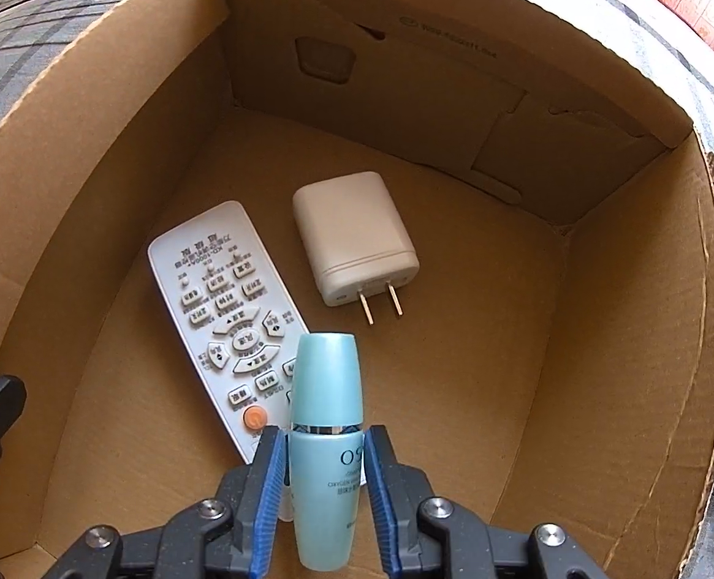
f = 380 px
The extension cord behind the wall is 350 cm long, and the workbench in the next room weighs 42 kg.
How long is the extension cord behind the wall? The extension cord behind the wall is 350 cm long.
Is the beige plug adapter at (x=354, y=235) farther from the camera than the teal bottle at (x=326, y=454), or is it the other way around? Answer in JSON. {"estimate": "beige plug adapter"}
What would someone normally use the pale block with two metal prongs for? Charging electronic devices
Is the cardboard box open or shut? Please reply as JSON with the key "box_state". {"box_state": "open"}
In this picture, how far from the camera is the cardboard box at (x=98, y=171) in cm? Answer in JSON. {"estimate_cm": 11}
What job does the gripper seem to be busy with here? Moving a bottle in or out of a box
